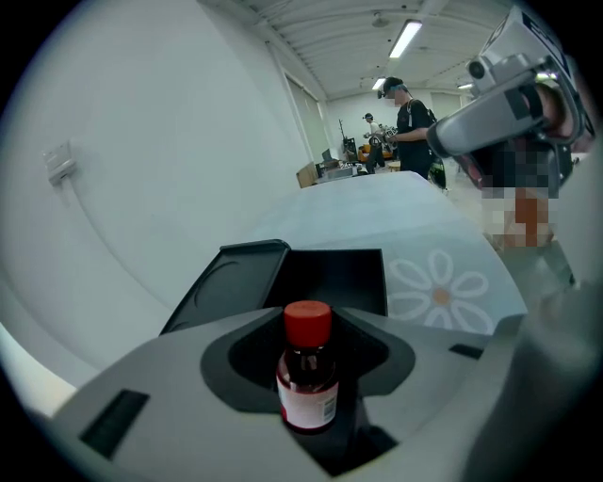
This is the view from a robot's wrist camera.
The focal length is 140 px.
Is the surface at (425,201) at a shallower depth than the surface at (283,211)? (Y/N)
Y

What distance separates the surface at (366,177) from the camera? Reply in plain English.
Its depth is about 53.8 centimeters.

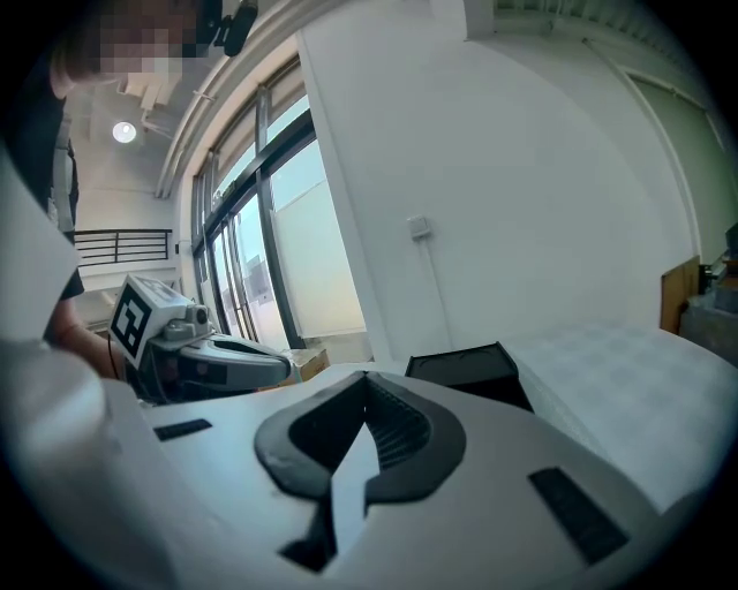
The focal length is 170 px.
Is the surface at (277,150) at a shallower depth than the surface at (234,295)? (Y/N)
Y

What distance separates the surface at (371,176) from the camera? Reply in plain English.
Its depth is about 78.9 centimeters.

